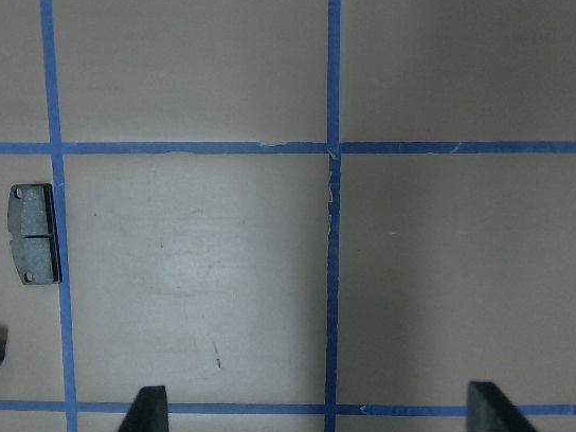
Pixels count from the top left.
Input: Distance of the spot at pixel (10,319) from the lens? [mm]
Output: Roughly 442 millimetres.
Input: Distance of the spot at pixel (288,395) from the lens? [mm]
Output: Roughly 454 millimetres.
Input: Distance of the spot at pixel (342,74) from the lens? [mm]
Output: Roughly 415 millimetres.
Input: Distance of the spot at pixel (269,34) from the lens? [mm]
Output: Roughly 411 millimetres.
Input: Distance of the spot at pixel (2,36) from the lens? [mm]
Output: Roughly 409 millimetres.
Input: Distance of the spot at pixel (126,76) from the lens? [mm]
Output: Roughly 415 millimetres.
